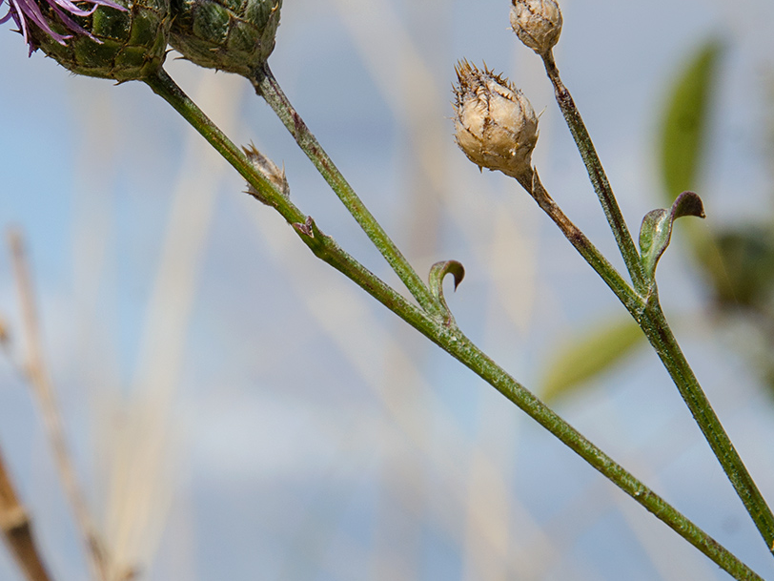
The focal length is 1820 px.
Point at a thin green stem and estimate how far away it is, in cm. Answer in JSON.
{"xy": [341, 188], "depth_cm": 15.7}
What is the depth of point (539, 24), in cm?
16.7
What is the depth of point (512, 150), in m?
0.162
